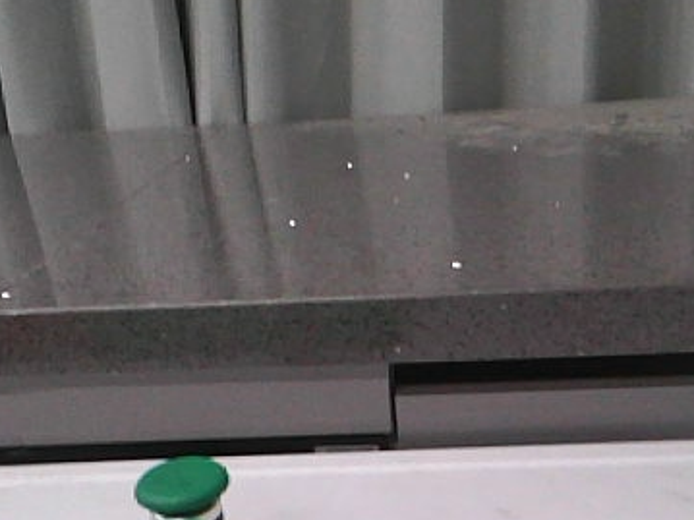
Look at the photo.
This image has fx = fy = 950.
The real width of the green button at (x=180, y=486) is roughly 3.6 centimetres.
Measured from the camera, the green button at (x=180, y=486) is 38.2 centimetres away.
